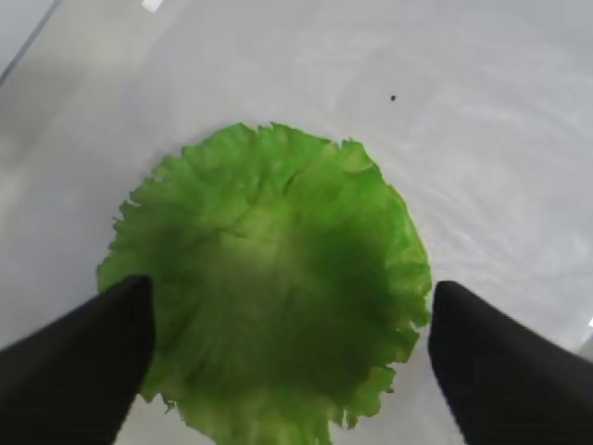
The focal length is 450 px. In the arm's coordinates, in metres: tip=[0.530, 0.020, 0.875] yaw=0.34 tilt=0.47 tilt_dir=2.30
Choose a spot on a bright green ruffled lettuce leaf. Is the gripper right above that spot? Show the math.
Bright green ruffled lettuce leaf: at (268, 287)
Going straight down, the gripper lands at: (317, 284)
Error right in the picture ~ -0.019 m
Error up in the picture ~ -0.002 m
Picture right, in the arm's axes = (cos(yaw), sin(yaw)) = (cos(0.34), sin(0.34)) = (0.943, 0.333)
Picture up, in the arm's axes = (-sin(yaw), cos(yaw)) = (-0.333, 0.943)
Move = error right * picture right + error up * picture up = -0.019 * (0.943, 0.333) + (-0.002) * (-0.333, 0.943) = (-0.017, -0.008) m
New position = tip + move = (0.530, 0.020) + (-0.017, -0.008) = (0.513, 0.012) m
Distance to move = sqrt((-0.017)**2 + (-0.008)**2) = 0.019 m
Lined up (within 0.02 m)? 0.019 < 0.02, so yes
